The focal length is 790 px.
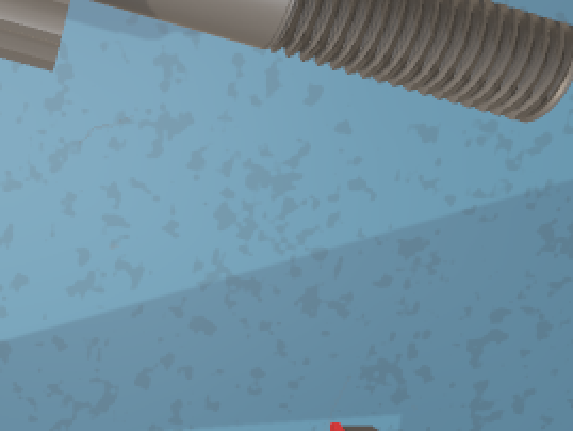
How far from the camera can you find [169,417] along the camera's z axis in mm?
162

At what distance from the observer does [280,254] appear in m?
0.161

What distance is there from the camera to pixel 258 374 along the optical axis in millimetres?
165

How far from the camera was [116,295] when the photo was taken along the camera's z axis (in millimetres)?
153
